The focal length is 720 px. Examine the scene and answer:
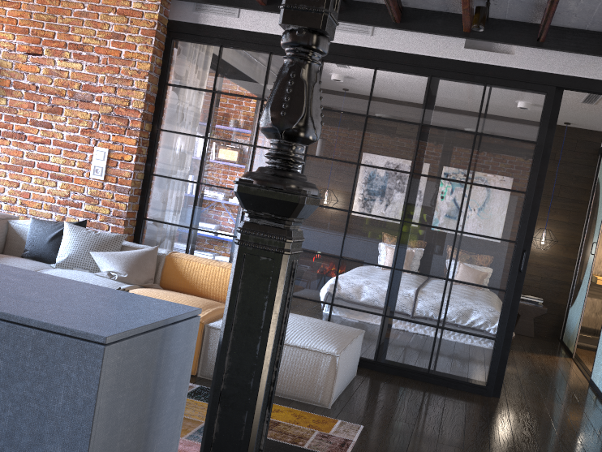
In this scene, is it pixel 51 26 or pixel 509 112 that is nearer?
pixel 509 112

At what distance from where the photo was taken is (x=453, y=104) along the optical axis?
546 centimetres

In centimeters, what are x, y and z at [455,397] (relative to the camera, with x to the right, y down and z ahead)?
(113, 125, 519)

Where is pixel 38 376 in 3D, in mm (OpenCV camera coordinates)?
(-640, 366, 1760)

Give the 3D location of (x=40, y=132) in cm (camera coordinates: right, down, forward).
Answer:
(-215, -77, 606)

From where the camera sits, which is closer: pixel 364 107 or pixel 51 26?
pixel 364 107

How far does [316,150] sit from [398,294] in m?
1.30

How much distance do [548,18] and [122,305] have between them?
138 inches

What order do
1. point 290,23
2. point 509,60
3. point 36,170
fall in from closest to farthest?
point 290,23
point 509,60
point 36,170

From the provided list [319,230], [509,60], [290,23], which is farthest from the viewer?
[319,230]

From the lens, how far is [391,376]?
18.0 ft

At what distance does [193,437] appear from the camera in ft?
11.3

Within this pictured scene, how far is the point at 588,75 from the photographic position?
519cm

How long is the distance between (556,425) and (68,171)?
168 inches

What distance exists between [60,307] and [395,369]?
3.95 metres

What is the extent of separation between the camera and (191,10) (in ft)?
19.4

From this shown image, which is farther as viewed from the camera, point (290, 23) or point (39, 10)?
point (39, 10)

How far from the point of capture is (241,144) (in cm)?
585

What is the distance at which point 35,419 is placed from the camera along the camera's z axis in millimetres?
1763

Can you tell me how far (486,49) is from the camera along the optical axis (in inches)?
215

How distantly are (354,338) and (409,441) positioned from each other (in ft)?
3.47

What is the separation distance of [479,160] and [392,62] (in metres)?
1.00

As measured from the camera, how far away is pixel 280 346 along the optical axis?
2.03 m
